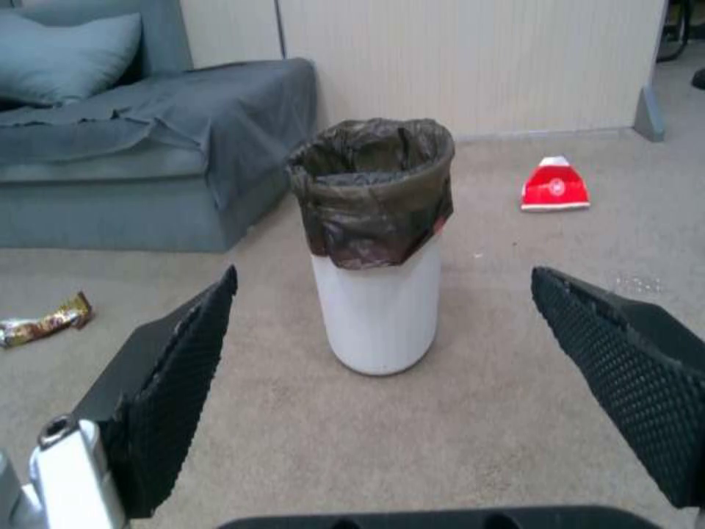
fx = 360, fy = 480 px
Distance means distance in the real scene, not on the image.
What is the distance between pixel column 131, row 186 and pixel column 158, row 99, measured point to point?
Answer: about 0.200 metres
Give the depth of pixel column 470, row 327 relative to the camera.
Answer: about 0.630 metres
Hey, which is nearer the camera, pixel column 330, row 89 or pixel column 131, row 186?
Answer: pixel column 131, row 186
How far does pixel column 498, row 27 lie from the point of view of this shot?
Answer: about 1.311 metres
